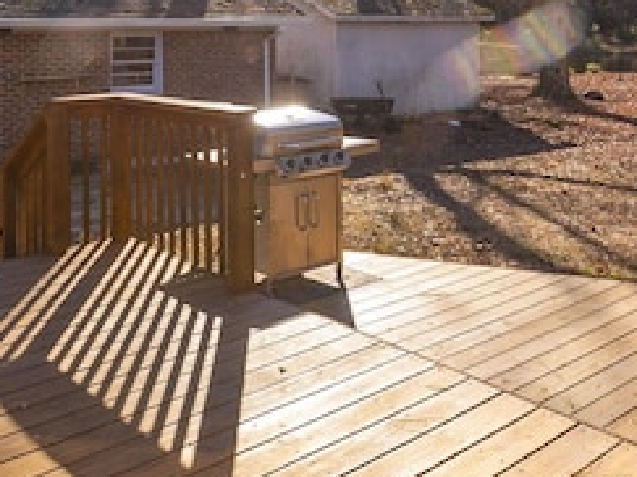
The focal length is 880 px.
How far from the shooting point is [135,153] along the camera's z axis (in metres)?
5.09

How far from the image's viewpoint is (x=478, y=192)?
10.0 meters

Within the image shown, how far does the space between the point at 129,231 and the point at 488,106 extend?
14693 mm

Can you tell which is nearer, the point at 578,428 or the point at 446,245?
the point at 578,428

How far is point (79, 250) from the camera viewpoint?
5.27 meters

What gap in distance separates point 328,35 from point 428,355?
13.8m

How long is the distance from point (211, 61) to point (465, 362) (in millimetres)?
10726

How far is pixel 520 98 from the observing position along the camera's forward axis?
66.7 feet

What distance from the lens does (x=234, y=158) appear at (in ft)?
14.1

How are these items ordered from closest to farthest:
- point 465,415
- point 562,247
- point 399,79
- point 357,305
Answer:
point 465,415 < point 357,305 < point 562,247 < point 399,79

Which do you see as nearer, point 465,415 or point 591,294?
point 465,415

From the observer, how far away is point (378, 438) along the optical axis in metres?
2.92

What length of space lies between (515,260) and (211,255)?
3.06 meters

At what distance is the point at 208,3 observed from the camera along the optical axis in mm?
13709

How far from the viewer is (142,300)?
4278 mm

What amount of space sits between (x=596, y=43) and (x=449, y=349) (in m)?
33.4

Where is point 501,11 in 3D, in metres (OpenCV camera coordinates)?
(7.33, -9.17, 35.27)

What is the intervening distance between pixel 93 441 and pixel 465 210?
670cm

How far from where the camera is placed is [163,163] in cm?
490

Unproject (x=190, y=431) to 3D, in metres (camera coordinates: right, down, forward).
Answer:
(-0.42, 0.62, 2.92)

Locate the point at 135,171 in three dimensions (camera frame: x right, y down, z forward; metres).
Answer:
(-1.11, -0.41, 5.22)

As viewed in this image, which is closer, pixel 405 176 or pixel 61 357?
pixel 61 357

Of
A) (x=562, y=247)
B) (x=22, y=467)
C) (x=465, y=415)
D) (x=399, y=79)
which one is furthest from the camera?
(x=399, y=79)
